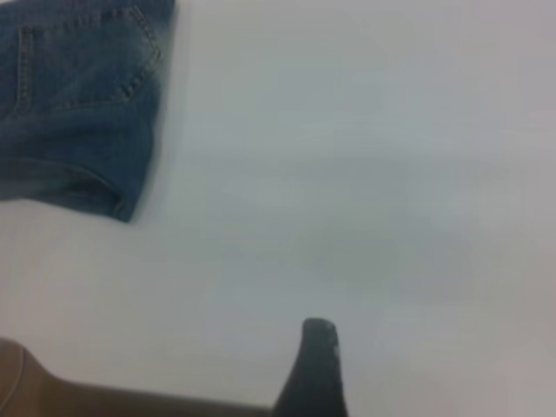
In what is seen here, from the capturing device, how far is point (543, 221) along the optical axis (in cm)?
40.8

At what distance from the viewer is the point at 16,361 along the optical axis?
38.7 cm

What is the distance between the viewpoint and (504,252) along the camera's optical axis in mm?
400

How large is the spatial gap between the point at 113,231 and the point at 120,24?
21.9 cm

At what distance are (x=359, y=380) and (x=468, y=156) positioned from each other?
20.3cm

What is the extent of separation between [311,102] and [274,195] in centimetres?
9.7

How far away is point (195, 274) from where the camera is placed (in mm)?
413

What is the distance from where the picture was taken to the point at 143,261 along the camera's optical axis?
1.373ft

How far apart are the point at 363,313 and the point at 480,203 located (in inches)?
5.11

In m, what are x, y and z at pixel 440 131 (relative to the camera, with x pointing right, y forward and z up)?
(0.142, 0.450, 0.069)

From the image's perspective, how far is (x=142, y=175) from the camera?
1.468ft

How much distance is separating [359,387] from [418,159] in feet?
0.626

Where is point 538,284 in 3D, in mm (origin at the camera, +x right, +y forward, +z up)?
(192, 388, -52)

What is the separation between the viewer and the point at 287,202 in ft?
1.418

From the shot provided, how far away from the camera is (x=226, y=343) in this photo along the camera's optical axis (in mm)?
388

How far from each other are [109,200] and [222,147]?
0.344ft

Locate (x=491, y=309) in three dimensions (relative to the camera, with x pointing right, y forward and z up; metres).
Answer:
(0.156, 0.383, -0.069)

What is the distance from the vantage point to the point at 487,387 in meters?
0.360
